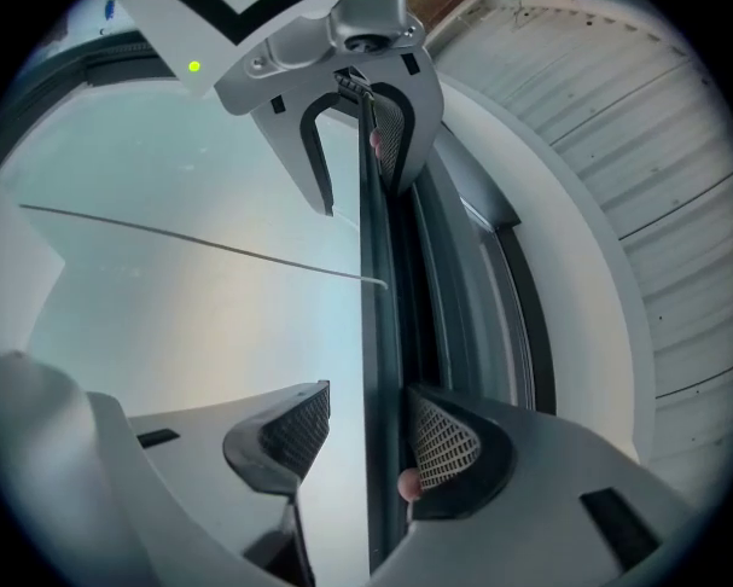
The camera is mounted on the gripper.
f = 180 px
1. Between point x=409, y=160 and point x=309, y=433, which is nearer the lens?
point x=309, y=433
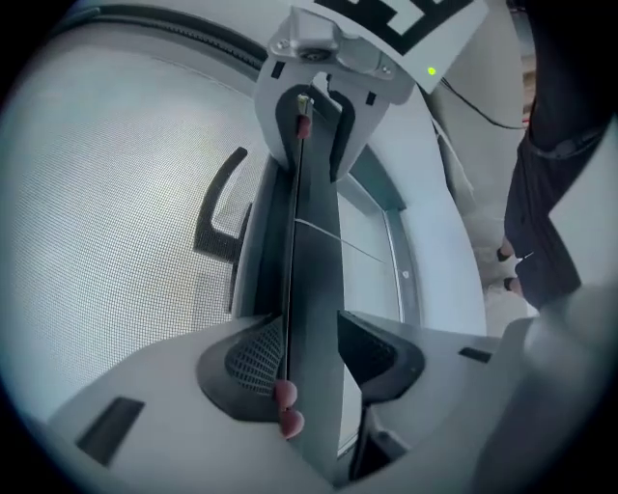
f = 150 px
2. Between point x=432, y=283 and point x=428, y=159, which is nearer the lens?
point x=428, y=159
